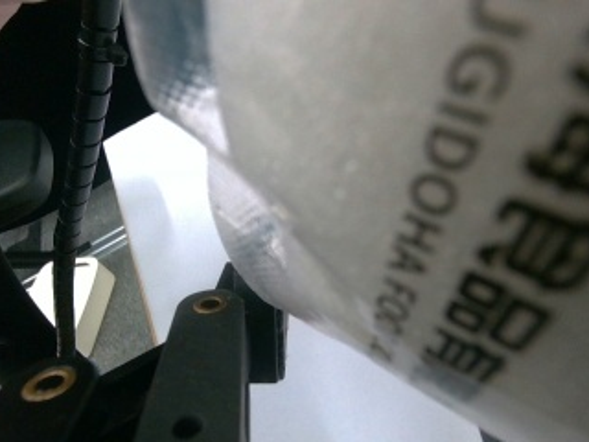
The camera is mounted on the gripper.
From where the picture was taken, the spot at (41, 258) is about 118.2 centimetres away.
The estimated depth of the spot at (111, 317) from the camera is 109.1 centimetres.
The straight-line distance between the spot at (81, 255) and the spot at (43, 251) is 11.3 centimetres.
